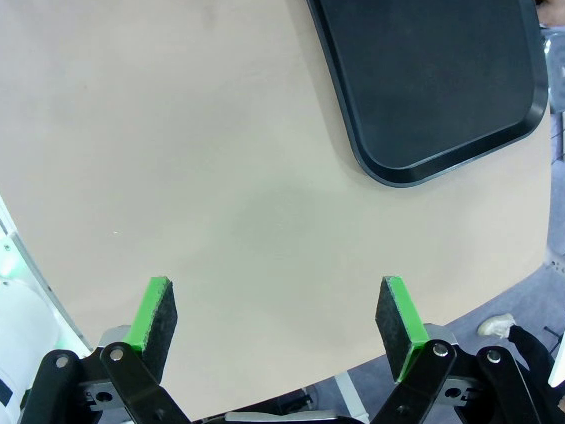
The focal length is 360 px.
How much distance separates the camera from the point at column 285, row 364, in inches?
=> 15.6 inches
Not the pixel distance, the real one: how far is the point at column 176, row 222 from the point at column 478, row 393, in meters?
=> 0.274 meters
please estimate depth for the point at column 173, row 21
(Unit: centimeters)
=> 24.7 centimeters
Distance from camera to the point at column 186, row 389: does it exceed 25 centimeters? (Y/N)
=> Y
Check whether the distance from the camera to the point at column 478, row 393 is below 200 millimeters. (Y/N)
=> Y
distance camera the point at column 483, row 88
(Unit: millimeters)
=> 318 millimeters
